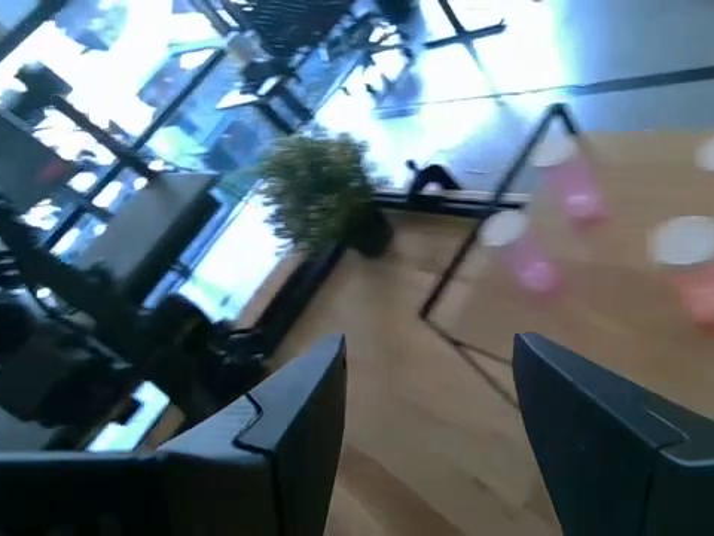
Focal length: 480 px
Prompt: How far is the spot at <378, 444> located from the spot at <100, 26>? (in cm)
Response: 375.4 centimetres.

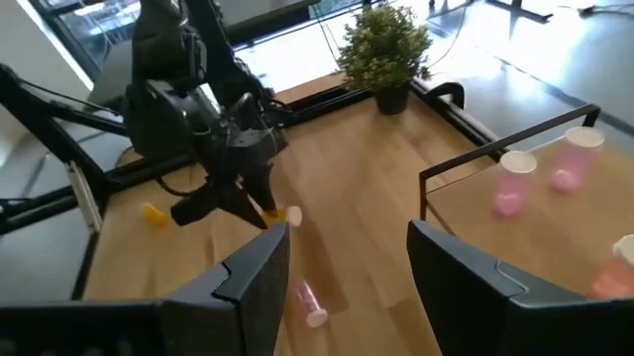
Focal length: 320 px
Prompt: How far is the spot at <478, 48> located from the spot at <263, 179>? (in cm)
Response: 265.7 centimetres.

